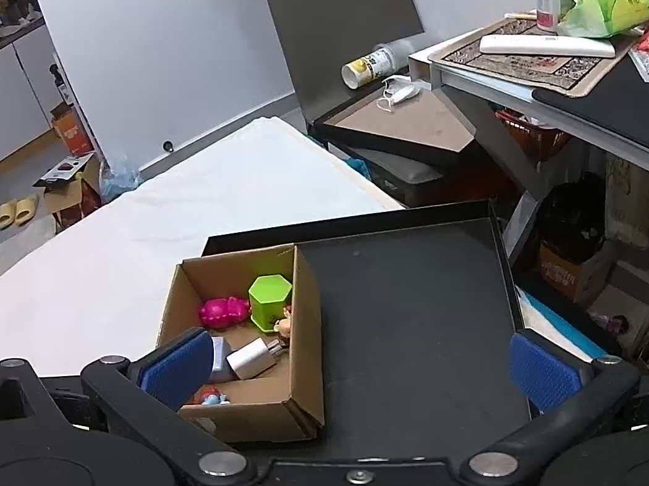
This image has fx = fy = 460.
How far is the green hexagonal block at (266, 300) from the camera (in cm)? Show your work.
Physical size: about 6.5 cm
Edge pixels: (258, 327), (275, 275)
Size in pixels = sqrt((275 - 258)^2 + (327 - 275)^2) = 55 px
Distance from the camera = focal length * physical size / size in pixels = 460 * 6.5 / 55 = 54.4 cm
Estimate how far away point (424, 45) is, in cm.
111.8
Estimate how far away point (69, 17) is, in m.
1.322
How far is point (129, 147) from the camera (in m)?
1.721
